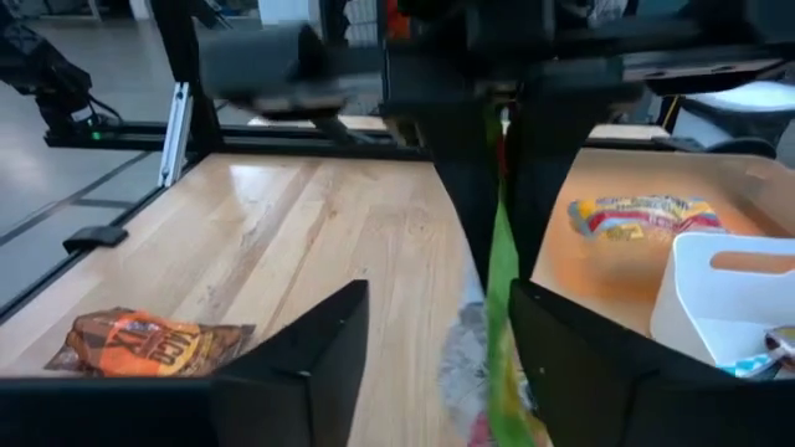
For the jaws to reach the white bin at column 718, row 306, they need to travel 24.7 cm to the right, 11.9 cm down and 18.3 cm forward.
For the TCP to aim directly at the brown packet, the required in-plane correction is 21.0 cm to the left and 12.6 cm down.
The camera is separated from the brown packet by 28.9 cm.
